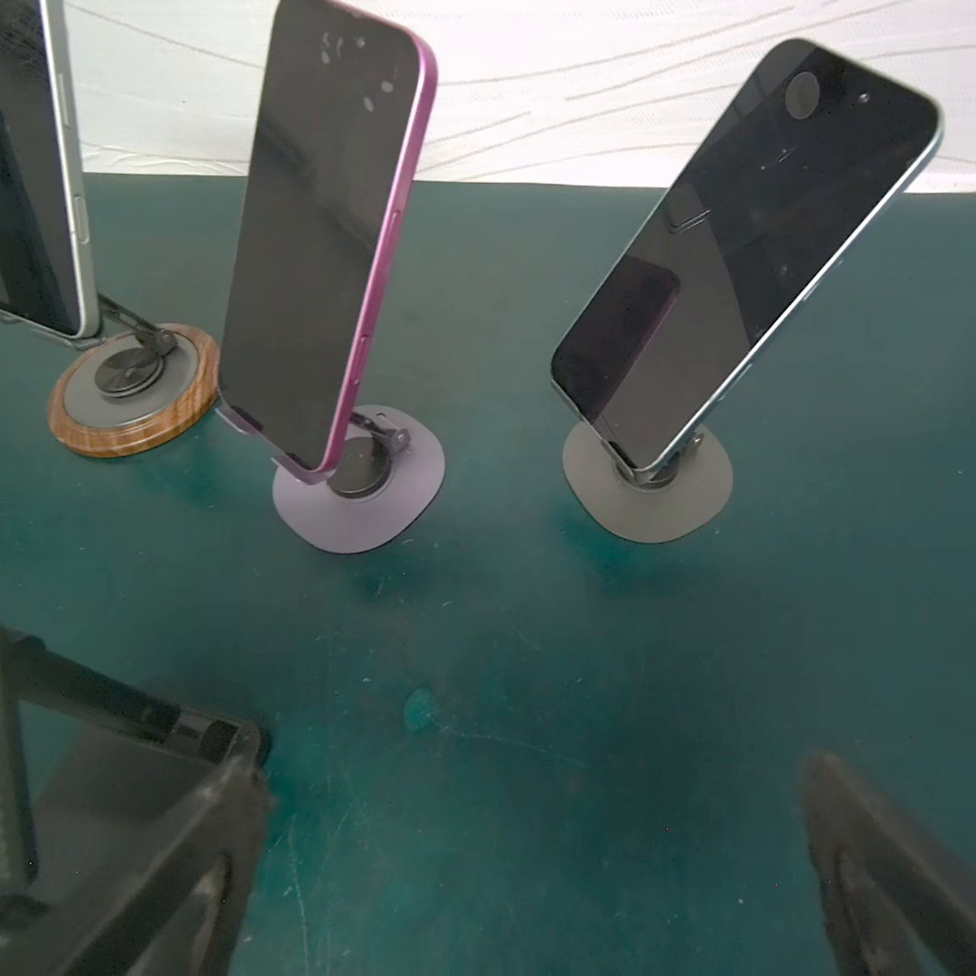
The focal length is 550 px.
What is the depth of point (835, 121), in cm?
18.3
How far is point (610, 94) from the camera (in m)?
0.415
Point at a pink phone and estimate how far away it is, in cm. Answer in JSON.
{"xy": [351, 72], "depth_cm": 17.2}
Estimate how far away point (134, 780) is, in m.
0.200
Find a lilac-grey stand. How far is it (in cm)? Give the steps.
Pixel: (351, 513)
Edges: (297, 533), (429, 431)
Size in the image = sqrt((429 - 297)^2 + (533 - 431)^2) = 167 px
Actual size ≈ 8.2 cm
Depth = focal length * actual size / size in the image = 550 * 8.2 / 167 = 27.0 cm
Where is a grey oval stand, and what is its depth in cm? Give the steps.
Pixel: (649, 513)
Edges: (567, 481), (731, 487)
Size in the image = sqrt((731 - 567)^2 + (487 - 481)^2) = 164 px
Actual size ≈ 8.2 cm
Depth = focal length * actual size / size in the image = 550 * 8.2 / 164 = 27.5 cm
